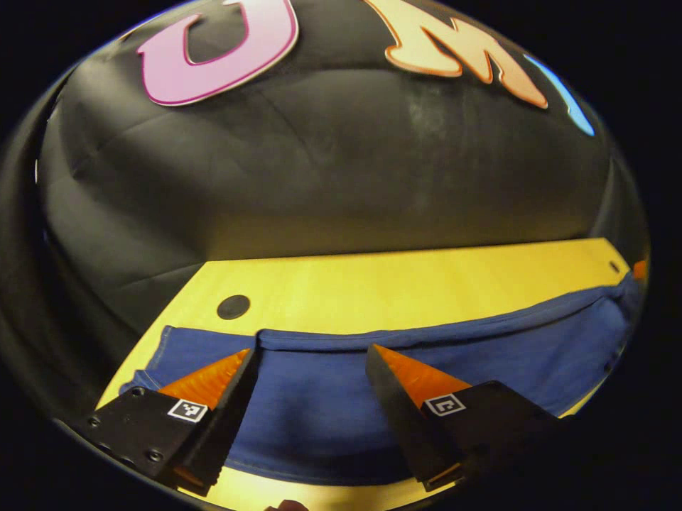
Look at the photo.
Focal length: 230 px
**Which one is more in the foreground, the point at <301, 93> or the point at <202, 233>?**
the point at <301, 93>

**Please compare the point at <261, 404> and the point at <186, 348> and say which is nearer to the camera.**
the point at <261, 404>

**Give me the range from the camera to the point at <159, 207>.**
31.7 cm

**Estimate the camera's range to the point at <262, 252>.**
39.7 cm

**Determine whether the point at <224, 264> is positioned at a distance of less than 60 cm from the camera.**
yes

